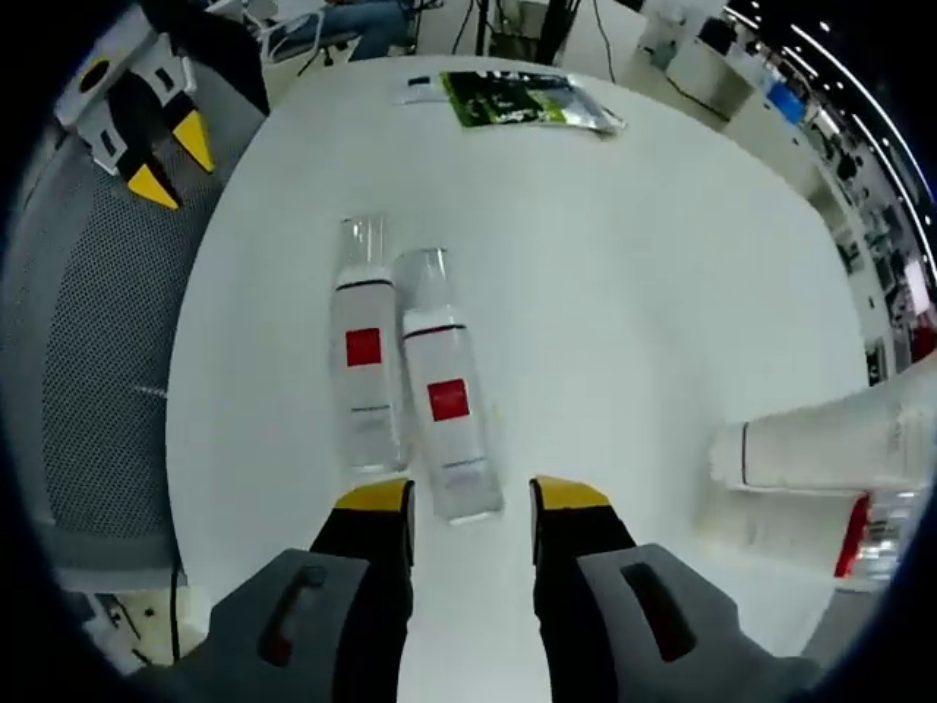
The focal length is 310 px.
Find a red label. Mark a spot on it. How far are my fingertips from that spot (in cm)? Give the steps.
Where the fingertips would meet: at (497, 472), depth ≈ 12.8 cm
Red label: at (447, 394), depth ≈ 12.0 cm
Ahead = object depth - fingertip depth = 12.0 - 12.8 = -0.8 cm
Right of the fingertips ≈ -2.1 cm
Down from the fingertips ≈ -3.6 cm
Total distance = √(ahead² + right² + down²) = √((-0.8)² + (-2.1)² + (-3.6)²) = 4.2 cm
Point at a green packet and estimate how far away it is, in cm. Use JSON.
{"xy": [486, 98], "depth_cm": 21.3}
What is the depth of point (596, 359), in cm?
16.0
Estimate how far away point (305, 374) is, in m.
0.143
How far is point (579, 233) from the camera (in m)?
0.181
